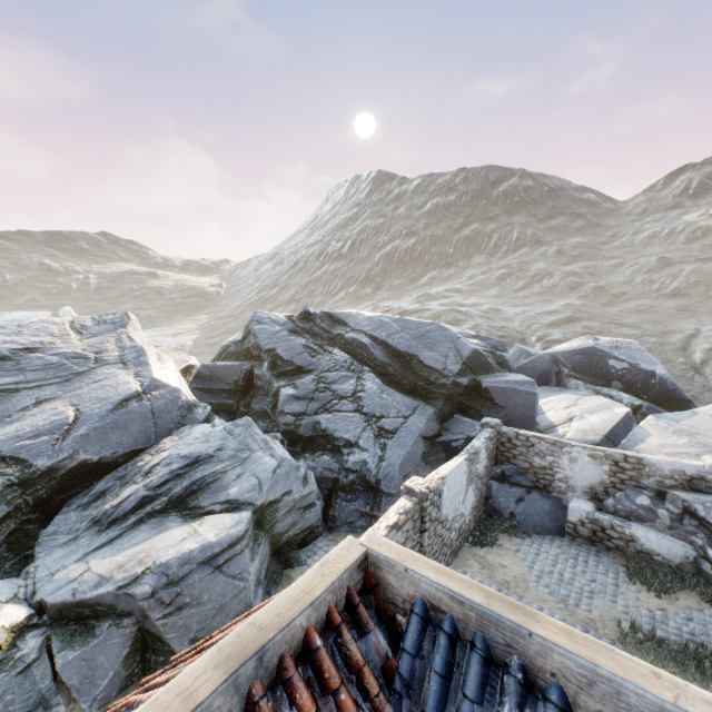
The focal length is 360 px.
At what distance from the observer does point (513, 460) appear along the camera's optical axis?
1326 centimetres

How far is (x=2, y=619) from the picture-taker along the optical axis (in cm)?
705

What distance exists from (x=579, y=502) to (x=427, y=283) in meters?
67.4

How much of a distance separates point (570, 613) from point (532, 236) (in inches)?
3140

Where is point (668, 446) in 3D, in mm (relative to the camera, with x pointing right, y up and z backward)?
(11594, -3369, -13227)

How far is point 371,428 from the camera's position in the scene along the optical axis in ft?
44.1

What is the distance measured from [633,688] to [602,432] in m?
15.1

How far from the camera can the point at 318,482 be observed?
1258 cm

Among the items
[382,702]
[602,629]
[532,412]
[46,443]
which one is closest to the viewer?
[382,702]

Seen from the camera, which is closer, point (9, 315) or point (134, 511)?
point (134, 511)

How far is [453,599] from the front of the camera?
209 centimetres

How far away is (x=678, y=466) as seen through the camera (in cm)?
1070

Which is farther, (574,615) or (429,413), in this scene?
(429,413)

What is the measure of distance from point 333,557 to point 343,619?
1.11ft

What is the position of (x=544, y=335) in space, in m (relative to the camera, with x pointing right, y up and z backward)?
(20.28, 2.21, -38.28)

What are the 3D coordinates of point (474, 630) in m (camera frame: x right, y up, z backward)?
(0.67, -1.55, -2.02)

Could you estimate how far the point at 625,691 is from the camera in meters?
1.60

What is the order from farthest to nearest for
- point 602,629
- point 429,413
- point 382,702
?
point 429,413 > point 602,629 > point 382,702

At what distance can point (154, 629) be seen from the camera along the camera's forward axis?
7340 mm

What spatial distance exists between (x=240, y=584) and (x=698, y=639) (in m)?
10.7

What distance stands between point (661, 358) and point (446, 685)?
40.7m

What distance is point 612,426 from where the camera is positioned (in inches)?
559

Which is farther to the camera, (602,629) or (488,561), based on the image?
(488,561)
